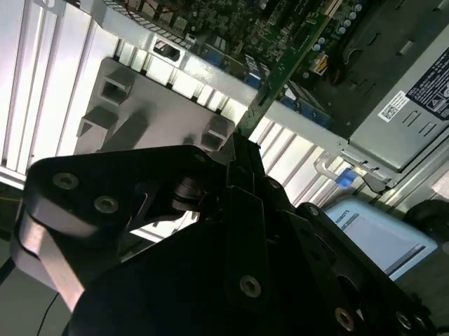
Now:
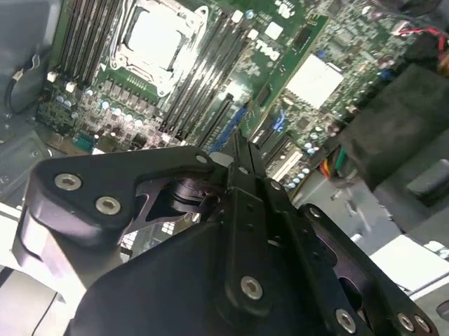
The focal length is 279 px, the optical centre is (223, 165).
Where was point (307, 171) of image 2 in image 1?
[360, 8]
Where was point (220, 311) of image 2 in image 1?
on the gripper
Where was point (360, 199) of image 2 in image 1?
out of view
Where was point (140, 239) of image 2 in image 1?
hidden
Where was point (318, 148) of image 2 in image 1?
out of view
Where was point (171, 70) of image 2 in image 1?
out of view
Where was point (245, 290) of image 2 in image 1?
on the gripper
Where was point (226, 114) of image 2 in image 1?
out of view
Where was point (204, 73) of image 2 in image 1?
out of view
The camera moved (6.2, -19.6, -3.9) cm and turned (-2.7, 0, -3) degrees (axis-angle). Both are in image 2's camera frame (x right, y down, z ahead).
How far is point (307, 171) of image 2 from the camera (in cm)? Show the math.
Same point in image 1: (360, 8)
Lens distortion: small
With the camera's turn undone = (360, 8) rotated by (2.7, 0, 3) degrees = (372, -2)
Disparity in y = -2 - 171 = -173 px
Pixels from centre = -2 - 165 = -167 px
Depth = (focal length * move down - pixels from centre * move ahead) / disparity = (279 * (-19.6) - (-167) * (-3.9)) / (-173) = (-5468.4 - 651.3) / (-173) = -6119.7 / (-173) = 35.4 cm
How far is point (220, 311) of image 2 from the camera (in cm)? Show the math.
Same point in image 1: it moves with the camera, so can't triangulate
Depth by eye ~ 6.3 cm
